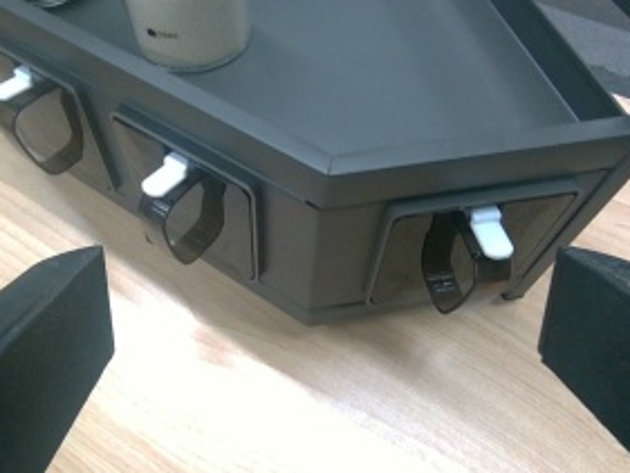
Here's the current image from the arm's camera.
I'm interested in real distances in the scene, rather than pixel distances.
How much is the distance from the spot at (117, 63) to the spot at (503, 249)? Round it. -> 0.17 metres.
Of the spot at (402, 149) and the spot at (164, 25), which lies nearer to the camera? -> The spot at (402, 149).
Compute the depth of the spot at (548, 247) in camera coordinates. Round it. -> 0.25 metres.
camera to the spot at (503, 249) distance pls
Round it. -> 0.19 metres.
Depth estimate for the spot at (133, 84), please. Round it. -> 0.19 metres.
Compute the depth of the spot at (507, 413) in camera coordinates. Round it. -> 0.27 metres.
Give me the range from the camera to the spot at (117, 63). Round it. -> 0.19 metres.
